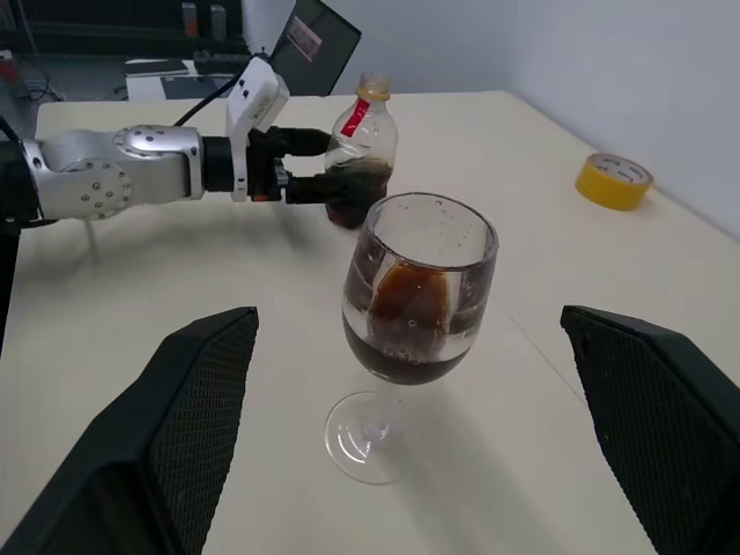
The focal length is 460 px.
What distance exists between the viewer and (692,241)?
0.582m

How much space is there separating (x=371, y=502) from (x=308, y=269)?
0.701ft

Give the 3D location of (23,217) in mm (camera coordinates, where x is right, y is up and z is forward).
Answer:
(-245, 42, 325)

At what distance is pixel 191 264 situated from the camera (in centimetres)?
40.8

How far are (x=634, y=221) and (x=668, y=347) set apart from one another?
60.8cm

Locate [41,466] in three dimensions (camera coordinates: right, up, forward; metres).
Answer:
(-0.192, -0.112, 0.267)

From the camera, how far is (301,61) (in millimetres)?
994

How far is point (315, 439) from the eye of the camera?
0.306 metres

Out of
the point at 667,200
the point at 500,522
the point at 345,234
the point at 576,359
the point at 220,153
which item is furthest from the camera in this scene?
the point at 667,200

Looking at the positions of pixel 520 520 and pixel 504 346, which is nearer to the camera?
pixel 520 520

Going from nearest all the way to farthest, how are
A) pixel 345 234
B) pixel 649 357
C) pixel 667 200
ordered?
1. pixel 649 357
2. pixel 345 234
3. pixel 667 200

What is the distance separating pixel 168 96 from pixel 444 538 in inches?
37.35

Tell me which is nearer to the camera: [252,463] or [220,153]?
[252,463]

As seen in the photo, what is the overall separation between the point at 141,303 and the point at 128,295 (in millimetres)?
14

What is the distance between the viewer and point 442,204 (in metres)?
0.212

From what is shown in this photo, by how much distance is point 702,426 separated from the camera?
62 mm

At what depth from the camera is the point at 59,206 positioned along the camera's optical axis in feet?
1.070

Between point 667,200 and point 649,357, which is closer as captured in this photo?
point 649,357

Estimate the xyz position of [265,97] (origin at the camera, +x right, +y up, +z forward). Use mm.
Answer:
(-76, 137, 348)

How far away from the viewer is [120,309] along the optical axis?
0.359 meters

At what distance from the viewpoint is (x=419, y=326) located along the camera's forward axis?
19.0 centimetres

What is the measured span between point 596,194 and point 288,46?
0.767 meters

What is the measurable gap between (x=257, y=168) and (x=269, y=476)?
243 mm
